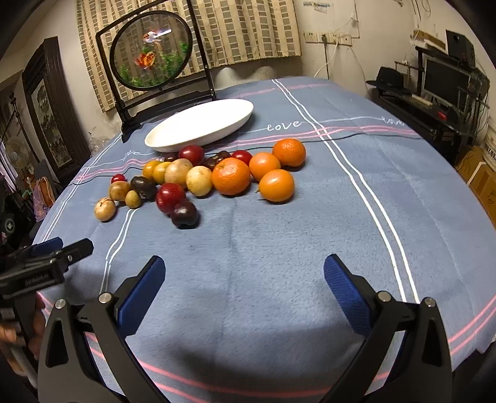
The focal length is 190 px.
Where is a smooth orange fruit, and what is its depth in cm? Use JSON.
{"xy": [231, 172], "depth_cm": 21.4}
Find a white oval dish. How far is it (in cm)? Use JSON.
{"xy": [204, 123], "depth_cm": 43.1}
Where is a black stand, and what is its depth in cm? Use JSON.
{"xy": [131, 123], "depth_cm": 57.6}
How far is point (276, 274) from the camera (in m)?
0.148
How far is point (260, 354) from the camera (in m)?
0.102
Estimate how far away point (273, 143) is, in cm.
30.2
